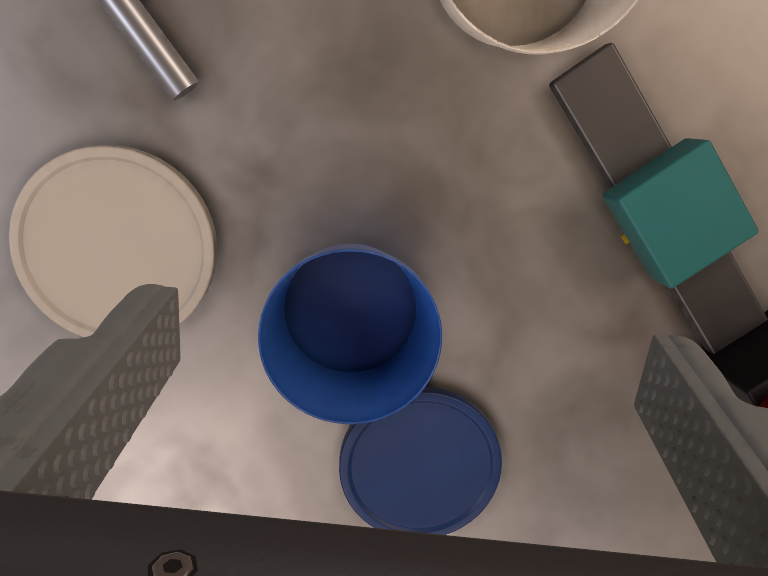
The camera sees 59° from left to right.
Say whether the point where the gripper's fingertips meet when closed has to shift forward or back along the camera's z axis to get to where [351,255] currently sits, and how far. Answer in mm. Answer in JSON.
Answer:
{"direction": "forward", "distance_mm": 204}

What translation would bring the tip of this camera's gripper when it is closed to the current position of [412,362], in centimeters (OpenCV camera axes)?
(0.9, 2.5, 19.7)

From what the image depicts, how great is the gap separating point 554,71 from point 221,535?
12.91 inches

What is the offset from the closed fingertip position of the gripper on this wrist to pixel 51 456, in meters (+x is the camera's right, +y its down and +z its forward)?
(-0.057, 0.012, -0.059)

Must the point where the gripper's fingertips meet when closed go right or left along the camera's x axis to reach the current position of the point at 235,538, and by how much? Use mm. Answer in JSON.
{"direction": "left", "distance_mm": 22}

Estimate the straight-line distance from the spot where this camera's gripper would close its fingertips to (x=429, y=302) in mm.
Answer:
173

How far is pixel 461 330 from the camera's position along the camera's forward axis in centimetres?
38.3

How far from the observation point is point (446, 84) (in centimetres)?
35.0

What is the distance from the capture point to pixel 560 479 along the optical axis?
410 mm

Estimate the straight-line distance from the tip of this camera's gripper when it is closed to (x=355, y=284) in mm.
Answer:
210

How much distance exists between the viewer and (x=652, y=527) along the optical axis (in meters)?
0.421

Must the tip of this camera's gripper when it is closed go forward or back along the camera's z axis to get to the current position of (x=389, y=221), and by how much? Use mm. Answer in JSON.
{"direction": "forward", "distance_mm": 203}

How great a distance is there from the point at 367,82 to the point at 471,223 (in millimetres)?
92

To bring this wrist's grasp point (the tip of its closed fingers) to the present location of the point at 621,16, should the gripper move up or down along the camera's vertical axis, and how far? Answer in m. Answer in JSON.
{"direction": "up", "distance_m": 0.130}

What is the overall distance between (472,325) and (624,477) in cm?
13.6

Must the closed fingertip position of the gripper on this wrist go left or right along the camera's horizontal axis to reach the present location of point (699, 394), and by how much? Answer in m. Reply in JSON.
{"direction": "right", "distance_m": 0.056}

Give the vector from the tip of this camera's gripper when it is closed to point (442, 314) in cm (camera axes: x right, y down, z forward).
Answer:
(2.6, 0.1, 21.7)

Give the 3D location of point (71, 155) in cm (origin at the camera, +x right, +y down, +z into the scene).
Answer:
(-15.6, -6.6, 34.1)

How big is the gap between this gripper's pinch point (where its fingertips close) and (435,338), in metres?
0.176

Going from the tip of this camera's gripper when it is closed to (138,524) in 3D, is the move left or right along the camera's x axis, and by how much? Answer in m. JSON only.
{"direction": "left", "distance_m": 0.032}
